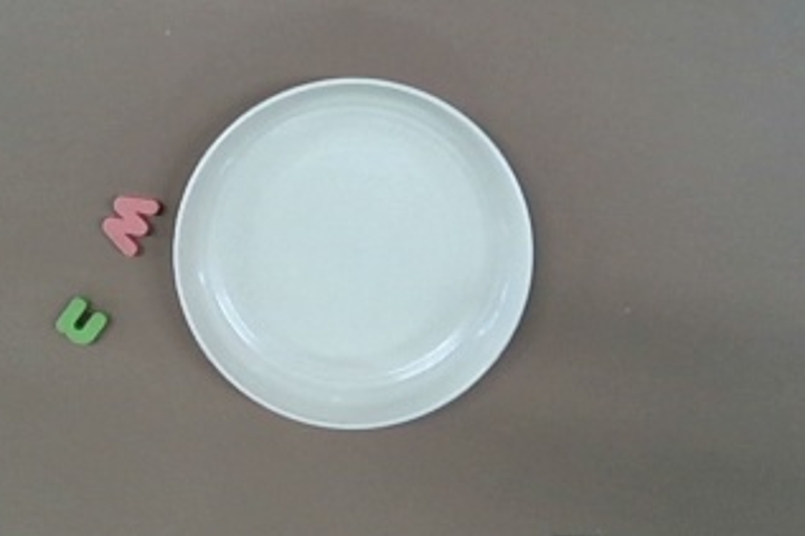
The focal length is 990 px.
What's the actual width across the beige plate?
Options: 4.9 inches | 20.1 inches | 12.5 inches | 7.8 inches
7.8 inches
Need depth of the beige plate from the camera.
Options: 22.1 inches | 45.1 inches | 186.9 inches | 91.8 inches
22.1 inches
